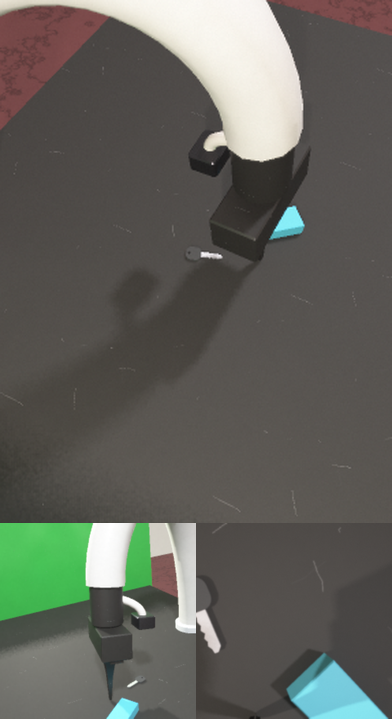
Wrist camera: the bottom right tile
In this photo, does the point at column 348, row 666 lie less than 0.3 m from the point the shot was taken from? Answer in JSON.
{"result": true}
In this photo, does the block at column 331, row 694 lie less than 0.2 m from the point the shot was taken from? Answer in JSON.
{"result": true}
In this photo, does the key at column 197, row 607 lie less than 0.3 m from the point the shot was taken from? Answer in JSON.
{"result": true}
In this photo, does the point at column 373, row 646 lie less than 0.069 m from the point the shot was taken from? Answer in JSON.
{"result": false}
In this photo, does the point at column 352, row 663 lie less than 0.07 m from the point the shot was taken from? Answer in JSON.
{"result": false}
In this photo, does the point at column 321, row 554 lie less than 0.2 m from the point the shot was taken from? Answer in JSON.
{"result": true}
